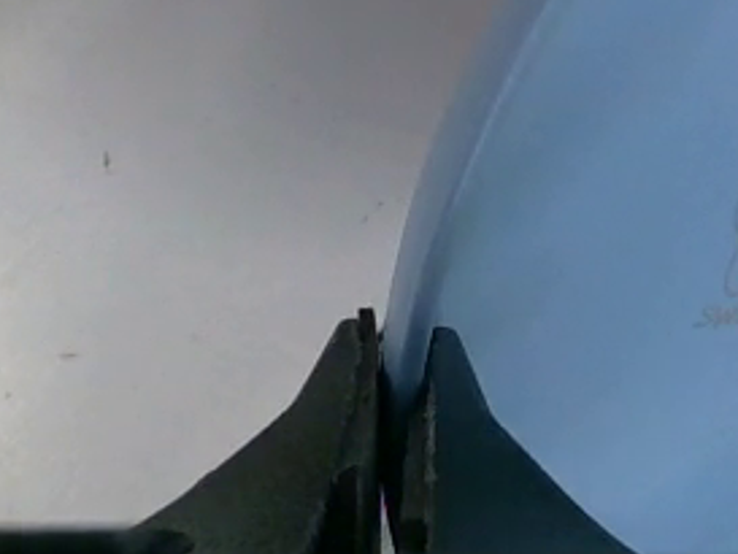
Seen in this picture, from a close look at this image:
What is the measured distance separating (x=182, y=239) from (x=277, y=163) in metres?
0.038

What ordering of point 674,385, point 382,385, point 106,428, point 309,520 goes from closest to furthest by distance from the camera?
point 309,520
point 382,385
point 674,385
point 106,428

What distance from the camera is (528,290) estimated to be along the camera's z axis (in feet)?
0.528

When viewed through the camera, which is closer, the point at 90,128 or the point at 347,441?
the point at 347,441

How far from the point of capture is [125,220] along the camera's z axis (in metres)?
0.322

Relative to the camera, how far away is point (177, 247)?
1.085 feet

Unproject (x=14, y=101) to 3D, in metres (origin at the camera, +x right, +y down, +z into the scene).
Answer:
(-0.098, -0.049, 0.299)

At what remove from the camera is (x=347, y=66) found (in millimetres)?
344

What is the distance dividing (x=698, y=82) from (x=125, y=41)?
0.651 ft

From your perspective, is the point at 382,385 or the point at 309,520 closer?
the point at 309,520

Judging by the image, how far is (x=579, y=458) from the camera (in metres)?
0.186

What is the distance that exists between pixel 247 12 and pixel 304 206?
6.5 cm

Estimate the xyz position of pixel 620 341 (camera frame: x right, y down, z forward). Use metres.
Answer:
(0.043, 0.011, 0.179)

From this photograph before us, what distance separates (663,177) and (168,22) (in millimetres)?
193

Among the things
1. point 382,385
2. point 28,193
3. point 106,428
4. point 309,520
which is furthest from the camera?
point 106,428

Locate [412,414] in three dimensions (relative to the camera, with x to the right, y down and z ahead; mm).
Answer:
(5, 14, 112)

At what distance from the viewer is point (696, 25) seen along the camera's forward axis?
14.9 centimetres

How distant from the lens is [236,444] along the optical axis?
0.356 meters

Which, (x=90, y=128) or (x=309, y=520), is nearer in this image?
(x=309, y=520)

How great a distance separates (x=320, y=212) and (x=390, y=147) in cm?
3.3

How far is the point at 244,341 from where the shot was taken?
349mm

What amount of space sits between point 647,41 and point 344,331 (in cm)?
5.9

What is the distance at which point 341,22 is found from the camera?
0.339m
